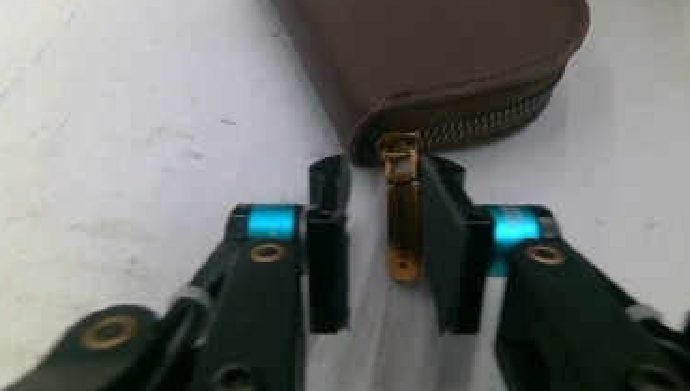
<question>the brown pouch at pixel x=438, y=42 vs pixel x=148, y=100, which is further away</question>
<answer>Probably pixel x=148, y=100.</answer>
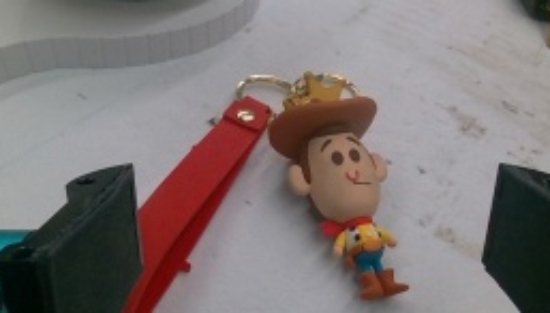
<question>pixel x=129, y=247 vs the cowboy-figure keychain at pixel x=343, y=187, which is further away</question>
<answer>Probably the cowboy-figure keychain at pixel x=343, y=187.</answer>
